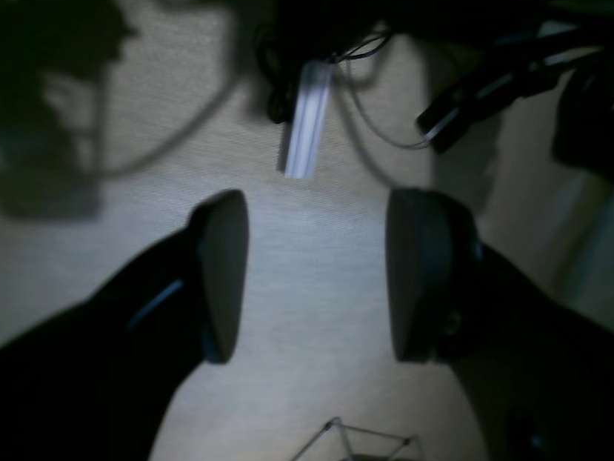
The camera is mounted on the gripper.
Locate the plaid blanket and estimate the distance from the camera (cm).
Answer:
Not in frame
